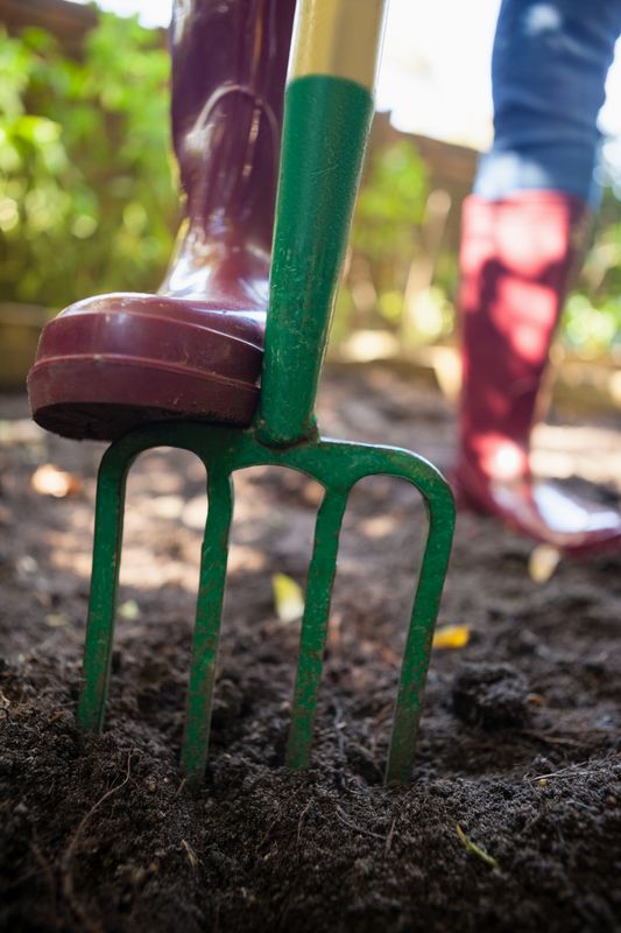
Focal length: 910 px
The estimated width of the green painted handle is 1.4 inches.
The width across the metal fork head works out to 7.1 inches.
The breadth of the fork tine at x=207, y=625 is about 0.5 inches.
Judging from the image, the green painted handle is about 7.1 inches long.
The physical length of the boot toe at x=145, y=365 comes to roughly 4.4 inches.
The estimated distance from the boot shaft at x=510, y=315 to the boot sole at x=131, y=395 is 20.7 inches.
